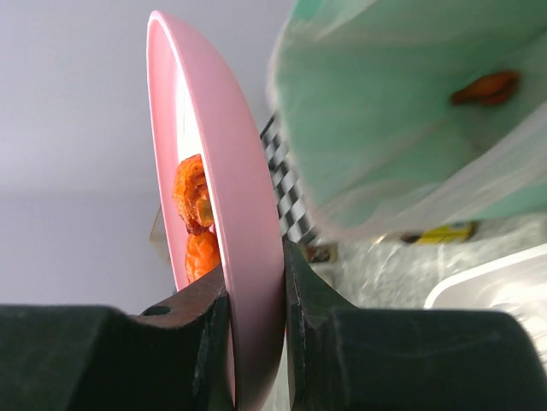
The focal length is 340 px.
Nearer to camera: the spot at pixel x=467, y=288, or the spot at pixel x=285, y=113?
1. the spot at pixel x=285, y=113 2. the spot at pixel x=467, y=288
1.
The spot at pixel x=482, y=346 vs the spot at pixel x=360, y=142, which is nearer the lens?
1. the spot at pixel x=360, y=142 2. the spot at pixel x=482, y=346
2.
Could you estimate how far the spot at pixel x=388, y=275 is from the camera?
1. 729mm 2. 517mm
2.
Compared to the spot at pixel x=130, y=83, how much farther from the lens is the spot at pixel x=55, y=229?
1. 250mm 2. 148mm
1.
